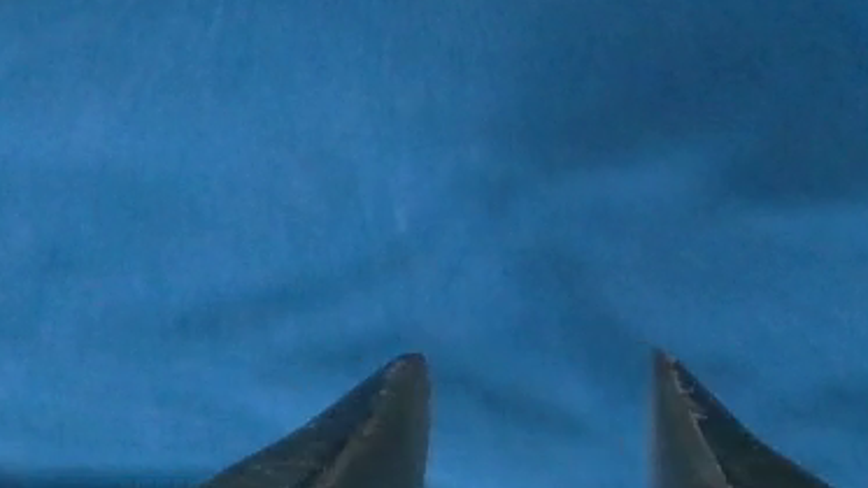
**Question:** How far does the navy fabric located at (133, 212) sit from the gripper fingertips, in mm? Just the number.
**Answer:** 89

